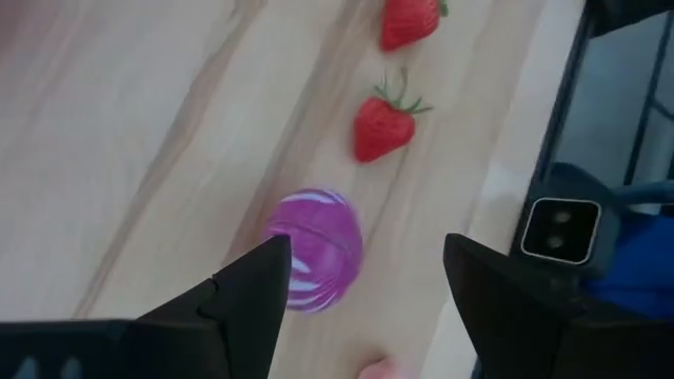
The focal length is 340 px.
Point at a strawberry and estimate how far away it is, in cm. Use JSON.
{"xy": [411, 22], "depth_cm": 18.4}
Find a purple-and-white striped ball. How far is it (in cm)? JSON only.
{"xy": [314, 215], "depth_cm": 14.7}
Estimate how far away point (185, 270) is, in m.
0.16
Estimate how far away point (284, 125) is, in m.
0.18
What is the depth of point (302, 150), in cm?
18.1
